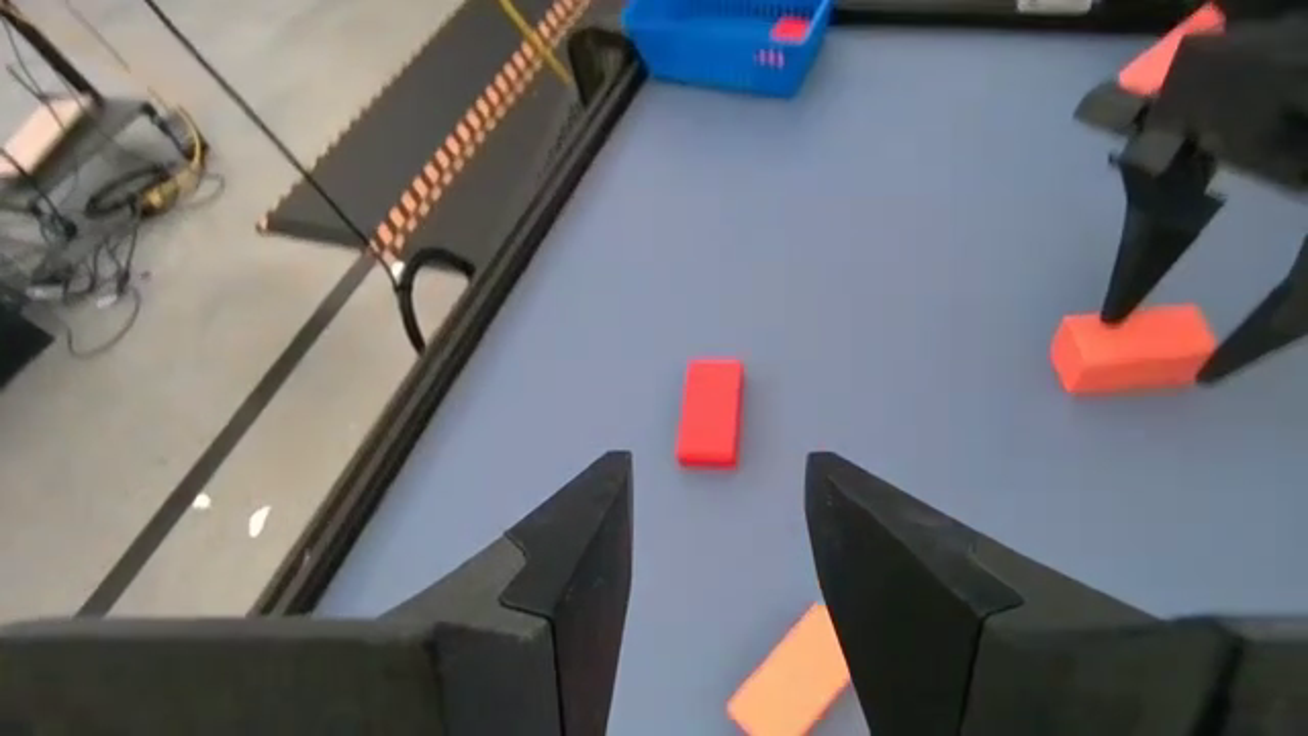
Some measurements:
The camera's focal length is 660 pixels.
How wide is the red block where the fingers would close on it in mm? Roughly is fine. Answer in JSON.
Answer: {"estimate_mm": 32}
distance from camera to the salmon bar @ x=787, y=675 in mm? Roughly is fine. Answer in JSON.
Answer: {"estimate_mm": 275}
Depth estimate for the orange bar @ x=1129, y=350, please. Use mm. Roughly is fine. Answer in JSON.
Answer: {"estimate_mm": 323}
